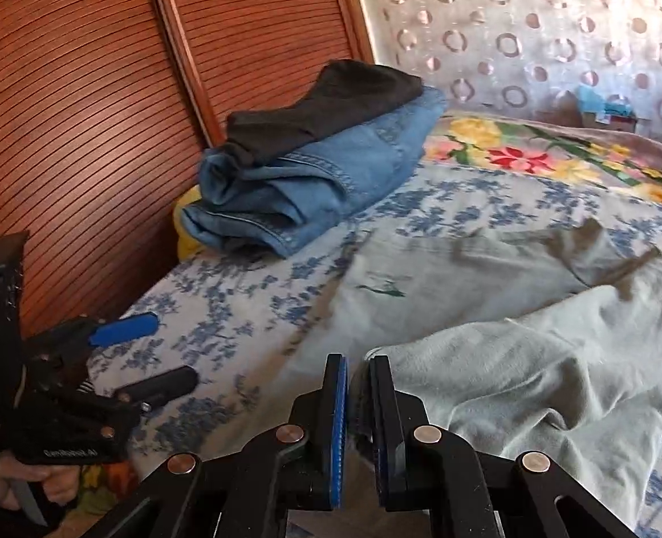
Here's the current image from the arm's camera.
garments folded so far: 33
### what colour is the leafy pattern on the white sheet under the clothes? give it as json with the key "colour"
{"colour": "blue"}

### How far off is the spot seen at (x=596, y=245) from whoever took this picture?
approximately 23.9 centimeters

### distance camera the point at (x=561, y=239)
approximately 25.7 centimeters

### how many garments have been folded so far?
33 garments have been folded so far.

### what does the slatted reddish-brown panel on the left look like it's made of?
wood, by the look of it

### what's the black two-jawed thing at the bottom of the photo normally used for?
it's a gripper, used for grabbing and holding things.

